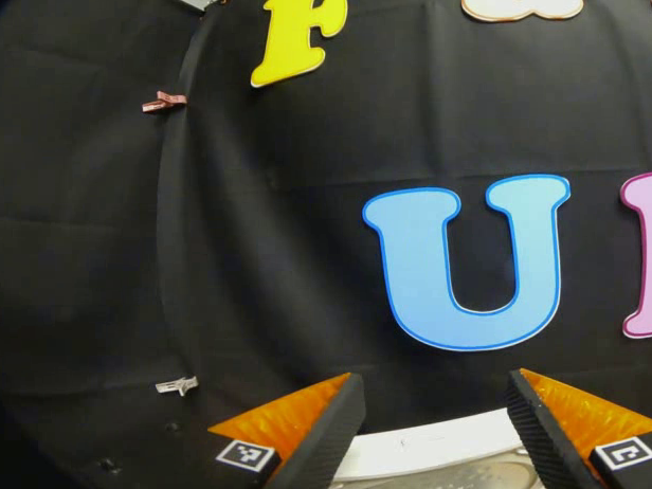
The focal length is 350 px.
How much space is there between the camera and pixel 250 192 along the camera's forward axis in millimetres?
646

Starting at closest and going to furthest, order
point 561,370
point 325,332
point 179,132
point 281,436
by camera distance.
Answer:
point 281,436 → point 561,370 → point 325,332 → point 179,132

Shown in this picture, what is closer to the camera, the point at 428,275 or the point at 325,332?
the point at 428,275

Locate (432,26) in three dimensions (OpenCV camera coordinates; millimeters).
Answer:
(153, -425, 449)

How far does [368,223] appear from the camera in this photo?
0.531 m

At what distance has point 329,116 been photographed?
22.04 inches

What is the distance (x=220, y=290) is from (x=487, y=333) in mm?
519

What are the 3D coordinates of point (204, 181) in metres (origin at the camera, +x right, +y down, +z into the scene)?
(-0.271, -0.145, 0.697)

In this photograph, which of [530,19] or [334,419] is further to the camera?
[530,19]

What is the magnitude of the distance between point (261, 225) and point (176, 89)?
20.34 inches

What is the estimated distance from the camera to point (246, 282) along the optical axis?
0.653 m

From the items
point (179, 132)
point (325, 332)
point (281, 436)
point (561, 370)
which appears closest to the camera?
point (281, 436)

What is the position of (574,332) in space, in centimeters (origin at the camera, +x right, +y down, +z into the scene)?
(34.4, 15.8, 37.7)

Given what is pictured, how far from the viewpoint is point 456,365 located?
47.4 cm

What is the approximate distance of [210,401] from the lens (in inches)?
27.75

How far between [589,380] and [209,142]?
34.70 inches

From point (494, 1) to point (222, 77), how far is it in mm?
621

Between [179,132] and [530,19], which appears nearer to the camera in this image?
[530,19]

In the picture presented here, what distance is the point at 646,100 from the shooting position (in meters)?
0.280

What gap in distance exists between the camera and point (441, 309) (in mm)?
476

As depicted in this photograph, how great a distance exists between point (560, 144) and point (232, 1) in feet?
3.193

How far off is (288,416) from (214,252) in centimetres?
62.1

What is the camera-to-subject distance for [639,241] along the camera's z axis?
31.8 centimetres
